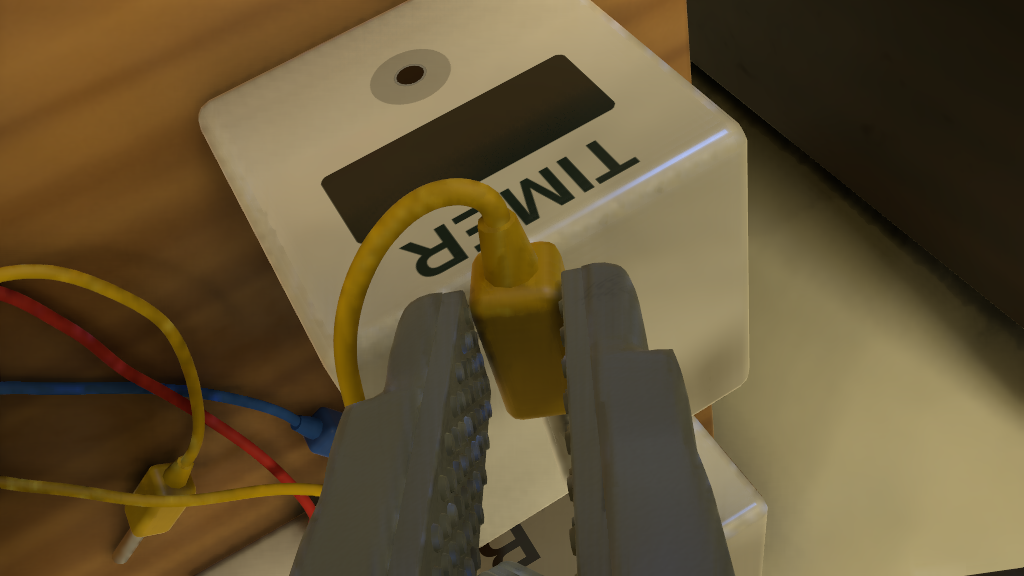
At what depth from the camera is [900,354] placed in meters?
0.621

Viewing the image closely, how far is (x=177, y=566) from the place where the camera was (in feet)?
1.297

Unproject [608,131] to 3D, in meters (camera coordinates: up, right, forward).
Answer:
(0.037, 0.023, 0.221)

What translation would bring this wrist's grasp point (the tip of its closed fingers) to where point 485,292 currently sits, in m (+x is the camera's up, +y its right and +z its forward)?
(0.006, -0.006, -0.006)

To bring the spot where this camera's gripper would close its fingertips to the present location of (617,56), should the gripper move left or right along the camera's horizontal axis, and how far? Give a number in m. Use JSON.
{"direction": "right", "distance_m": 0.024}

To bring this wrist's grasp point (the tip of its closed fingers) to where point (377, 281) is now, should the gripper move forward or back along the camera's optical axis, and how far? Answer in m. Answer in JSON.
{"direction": "forward", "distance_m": 0.054}

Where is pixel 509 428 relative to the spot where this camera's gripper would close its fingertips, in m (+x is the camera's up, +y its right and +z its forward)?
(-0.029, -0.003, 0.090)

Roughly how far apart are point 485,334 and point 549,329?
1.0 centimetres

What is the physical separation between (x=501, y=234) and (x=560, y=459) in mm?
56

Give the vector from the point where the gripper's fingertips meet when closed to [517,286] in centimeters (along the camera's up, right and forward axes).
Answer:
(0.7, -0.1, -0.7)

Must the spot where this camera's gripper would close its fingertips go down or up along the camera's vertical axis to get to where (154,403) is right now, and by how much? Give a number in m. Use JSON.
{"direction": "down", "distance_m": 0.033}

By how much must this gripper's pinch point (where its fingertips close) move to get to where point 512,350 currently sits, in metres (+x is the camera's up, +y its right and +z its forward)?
(-0.003, -0.002, -0.002)

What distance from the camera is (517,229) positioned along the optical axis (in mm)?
142

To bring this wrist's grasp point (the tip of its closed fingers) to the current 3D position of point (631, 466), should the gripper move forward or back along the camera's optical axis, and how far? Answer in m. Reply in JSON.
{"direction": "back", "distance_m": 0.054}

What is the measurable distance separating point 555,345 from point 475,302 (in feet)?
0.049

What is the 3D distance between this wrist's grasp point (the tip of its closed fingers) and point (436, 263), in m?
0.058

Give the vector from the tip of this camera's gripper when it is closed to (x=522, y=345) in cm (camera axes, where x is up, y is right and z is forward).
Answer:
(-0.2, 0.0, -0.3)

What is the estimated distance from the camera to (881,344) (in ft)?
2.062

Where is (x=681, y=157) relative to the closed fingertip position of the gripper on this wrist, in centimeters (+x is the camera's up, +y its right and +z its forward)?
(3.7, 3.6, 5.9)

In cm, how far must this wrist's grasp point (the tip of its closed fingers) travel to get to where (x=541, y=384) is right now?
1.0
